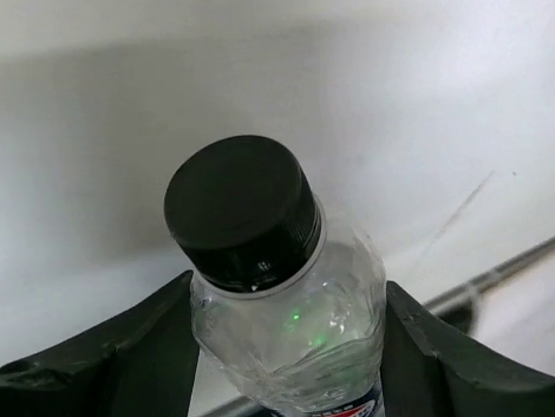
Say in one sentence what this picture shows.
A clear plastic bottle with a black cap sits between two dark gripper fingers, in front of a pale surface.
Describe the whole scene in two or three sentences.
A see-through bottle with a black screw cap is between the black fingers of a gripper at the bottom of the view. Small green spots of light show on the bottle, and part of a dark label with some red is visible at the bottom edge. Behind it is a plain whitish surface with a soft shadow, and a grey strip runs diagonally at the lower right.
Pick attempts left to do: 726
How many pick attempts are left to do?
726 pick attempts
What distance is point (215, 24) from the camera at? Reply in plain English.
4.7 inches.
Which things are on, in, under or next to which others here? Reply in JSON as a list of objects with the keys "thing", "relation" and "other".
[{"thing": "black cap", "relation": "on", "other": "clear plastic bottle"}, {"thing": "clear plastic bottle", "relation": "between", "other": "gripper fingers"}]
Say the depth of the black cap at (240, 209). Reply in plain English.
The depth is 3.8 inches.
